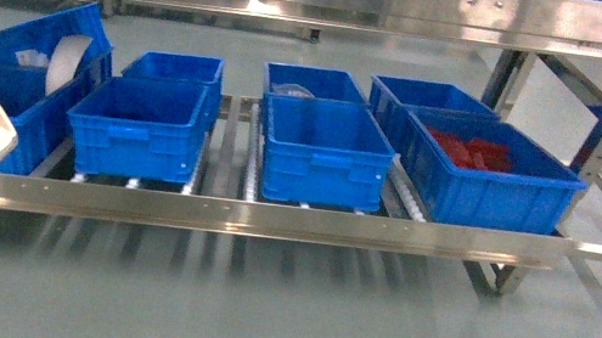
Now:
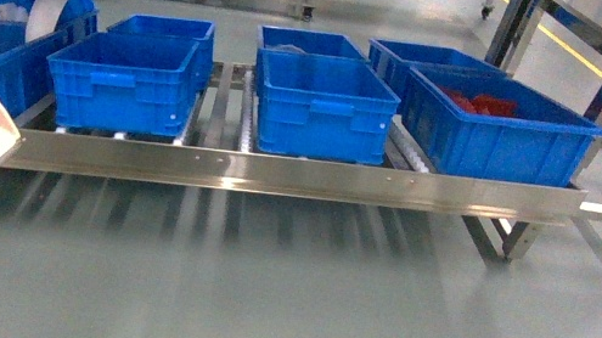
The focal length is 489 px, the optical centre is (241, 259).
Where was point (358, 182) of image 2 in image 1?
[356, 229]
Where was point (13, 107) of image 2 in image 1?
[36, 155]
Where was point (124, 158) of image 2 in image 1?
[136, 205]
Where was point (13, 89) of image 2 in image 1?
[36, 140]
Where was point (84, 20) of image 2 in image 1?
[99, 60]
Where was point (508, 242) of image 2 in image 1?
[501, 277]
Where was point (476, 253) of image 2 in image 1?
[470, 288]
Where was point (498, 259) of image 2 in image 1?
[490, 294]
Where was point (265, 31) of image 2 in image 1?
[272, 68]
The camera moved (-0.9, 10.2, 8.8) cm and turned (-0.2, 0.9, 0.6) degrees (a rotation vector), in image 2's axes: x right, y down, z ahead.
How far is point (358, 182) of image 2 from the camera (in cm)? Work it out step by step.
In image 1: (356, 229)
Lens distortion: small
Without the rotation = (356, 229) rotated by (0.2, -0.9, -0.6) degrees = (348, 226)
Disparity in y = 226 - 182 = 44 px
Pixels from centre = 226 - 259 = -33 px
Depth = (focal length · move down - pixels from centre · move ahead) / disparity = (489 · 10.2 - (-33) · 8.8) / 44 = (4987.8 - (-290.4)) / 44 = 5278.2 / 44 = 120.0 cm
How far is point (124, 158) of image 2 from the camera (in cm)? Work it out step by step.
In image 1: (136, 205)
Lens distortion: small
Without the rotation = (136, 205) rotated by (0.2, -0.9, -0.6) degrees = (127, 204)
Disparity in y = 204 - 158 = 46 px
Pixels from centre = 204 - 259 = -55 px
Depth = (focal length · move down - pixels from centre · move ahead) / disparity = (489 · 10.2 - (-55) · 8.8) / 46 = (4987.8 - (-484)) / 46 = 5471.8 / 46 = 119.0 cm
